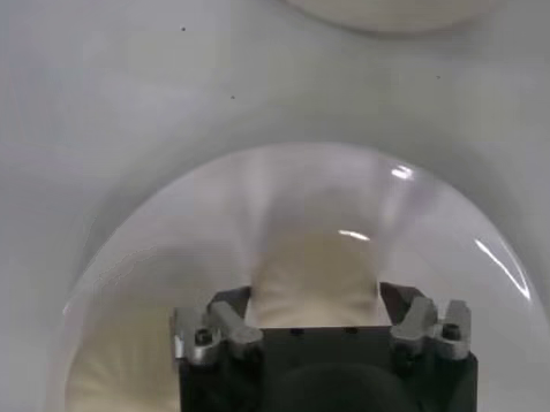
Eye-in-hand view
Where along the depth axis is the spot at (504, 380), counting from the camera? 0.239 m, roughly.
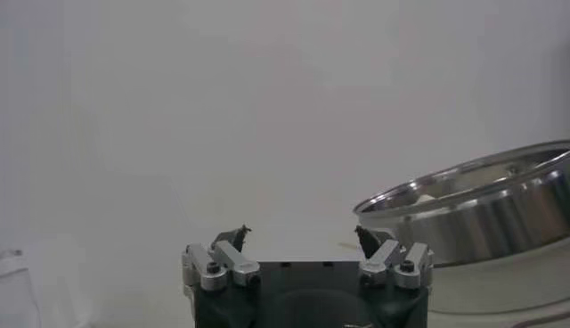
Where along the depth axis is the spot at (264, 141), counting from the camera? 0.724 m, roughly.
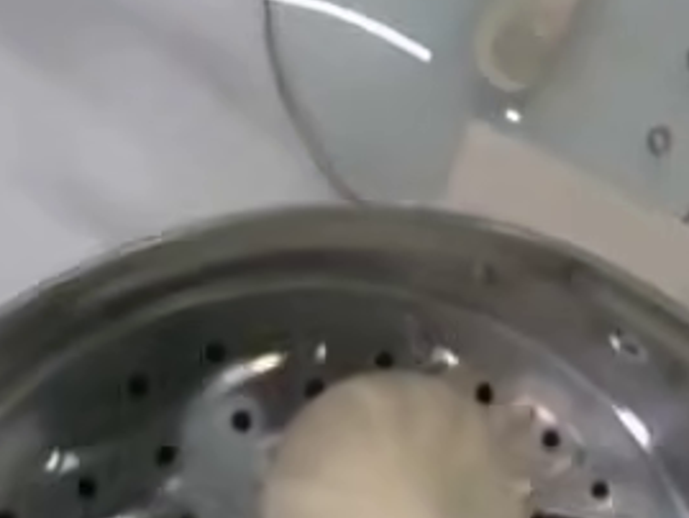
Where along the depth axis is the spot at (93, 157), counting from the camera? 0.416 m, roughly.
